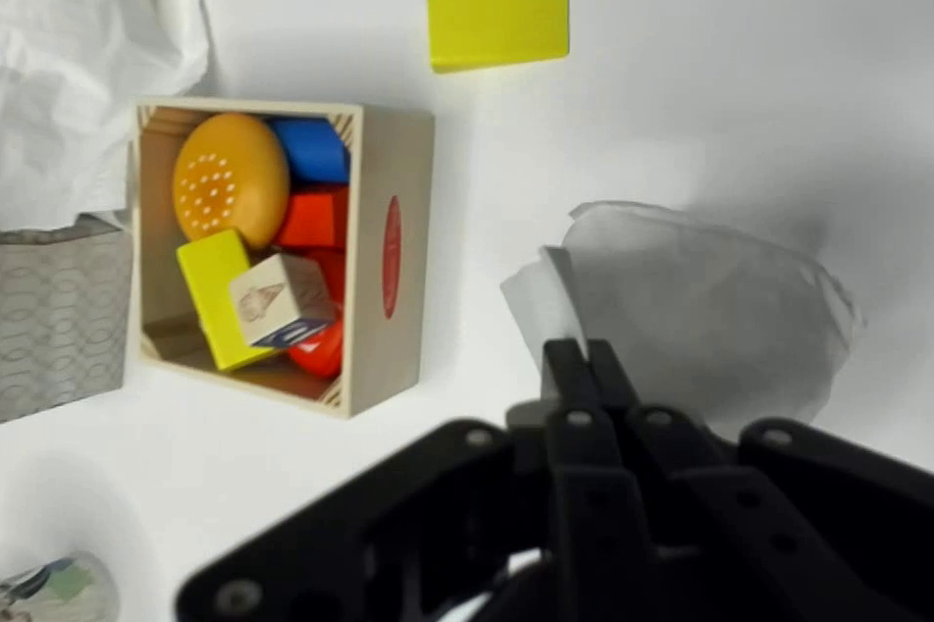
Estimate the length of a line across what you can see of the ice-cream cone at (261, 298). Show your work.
Actual span ≈ 2.1 cm
Edges: (243, 316), (277, 283)
Span in the image = √((277 - 243)² + (316 - 283)²) = 47 px
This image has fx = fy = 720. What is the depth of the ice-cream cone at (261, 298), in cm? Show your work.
Distance = focal length · actual span / span in the image = 720 · 2.1 / 47 = 32.2 cm
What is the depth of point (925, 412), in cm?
26.9
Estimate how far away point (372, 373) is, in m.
0.320
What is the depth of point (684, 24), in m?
0.285
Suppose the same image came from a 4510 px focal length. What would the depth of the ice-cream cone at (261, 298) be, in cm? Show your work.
Distance = focal length · actual span / span in the image = 4510 · 2.1 / 47 = 201.5 cm
